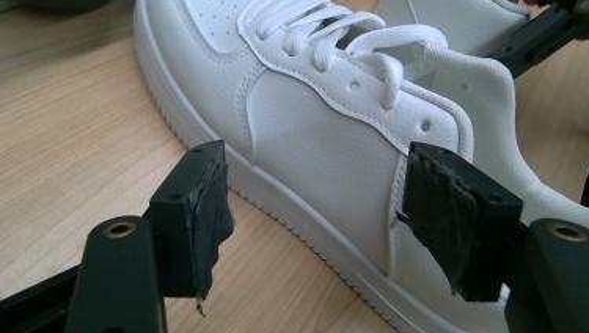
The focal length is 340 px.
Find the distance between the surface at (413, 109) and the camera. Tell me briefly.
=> That's 11.9 cm.
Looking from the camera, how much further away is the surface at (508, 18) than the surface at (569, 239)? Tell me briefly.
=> Looks like 10.8 cm.
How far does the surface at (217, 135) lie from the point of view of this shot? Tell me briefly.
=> The surface at (217, 135) sits about 16.7 cm away.
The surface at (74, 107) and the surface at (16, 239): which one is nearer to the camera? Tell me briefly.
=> The surface at (16, 239), it seems.
